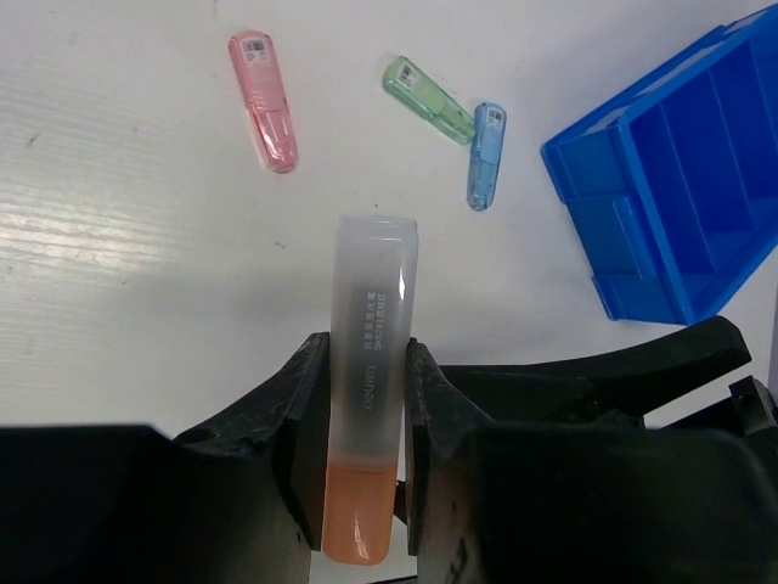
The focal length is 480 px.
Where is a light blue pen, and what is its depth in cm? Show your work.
Pixel: (490, 116)
Edges: (481, 209), (492, 102)
Size in pixels = sqrt((492 - 481)**2 + (209 - 102)**2) = 108 px
Actual size ~ 8.5 cm
Distance = focal length * actual size / size in pixels = 480 * 8.5 / 108 = 37.8 cm
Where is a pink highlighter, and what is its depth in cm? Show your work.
Pixel: (252, 51)
Edges: (246, 107), (285, 95)
Size in pixels = sqrt((285 - 246)**2 + (107 - 95)**2) = 41 px
Actual size ~ 2.5 cm
Distance = focal length * actual size / size in pixels = 480 * 2.5 / 41 = 29.3 cm
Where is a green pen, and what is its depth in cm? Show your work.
Pixel: (406, 82)
Edges: (388, 68), (475, 133)
Size in pixels = sqrt((475 - 388)**2 + (133 - 68)**2) = 109 px
Actual size ~ 8.4 cm
Distance = focal length * actual size / size in pixels = 480 * 8.4 / 109 = 37.0 cm
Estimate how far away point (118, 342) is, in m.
0.27
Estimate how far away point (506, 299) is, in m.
0.41
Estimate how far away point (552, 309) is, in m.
0.43
